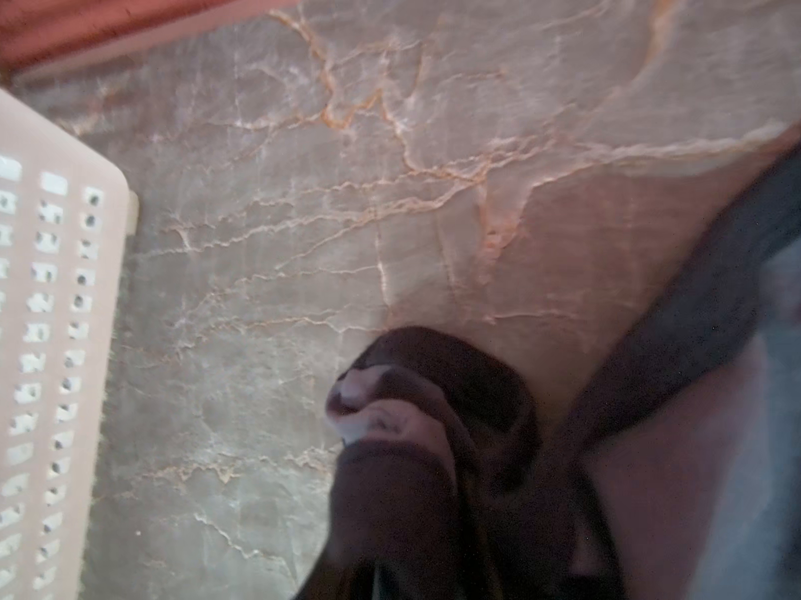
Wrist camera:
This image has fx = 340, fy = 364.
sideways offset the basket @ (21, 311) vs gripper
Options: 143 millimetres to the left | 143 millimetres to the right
143 millimetres to the left
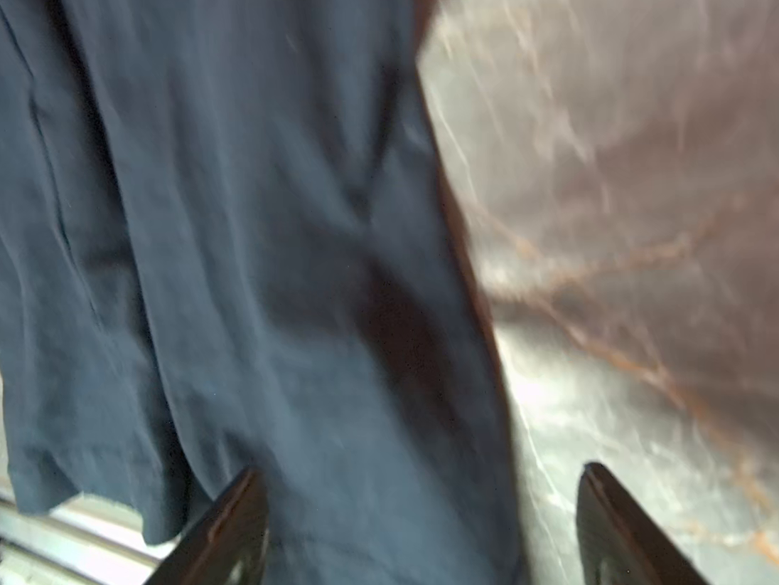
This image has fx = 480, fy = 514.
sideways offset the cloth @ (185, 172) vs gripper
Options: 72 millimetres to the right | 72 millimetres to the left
72 millimetres to the left
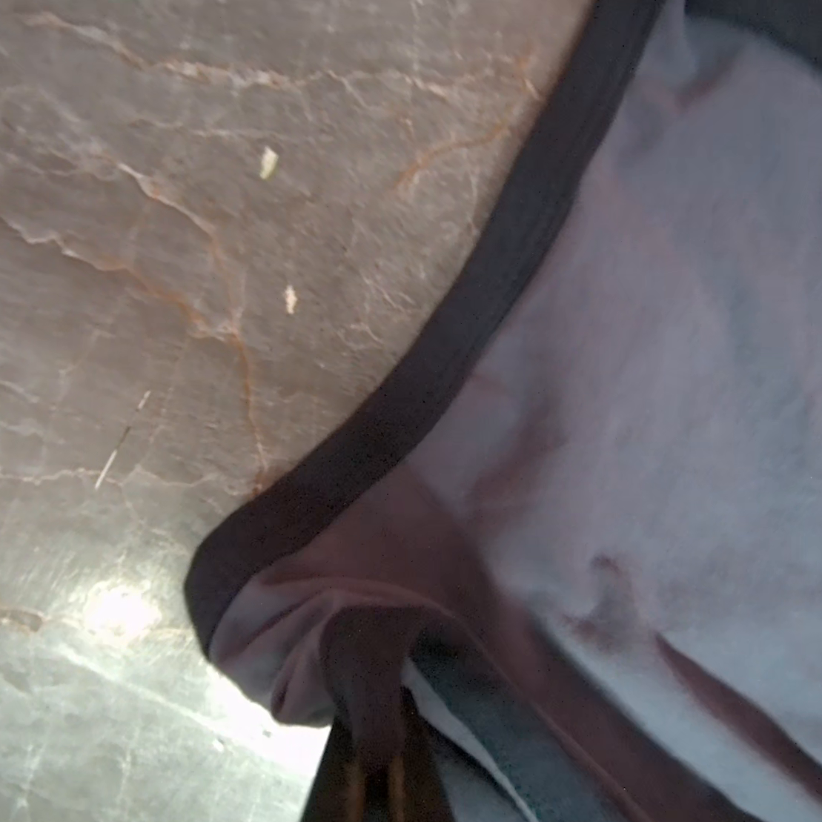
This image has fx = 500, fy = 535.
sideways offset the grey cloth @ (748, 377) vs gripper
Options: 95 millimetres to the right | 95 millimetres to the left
95 millimetres to the right
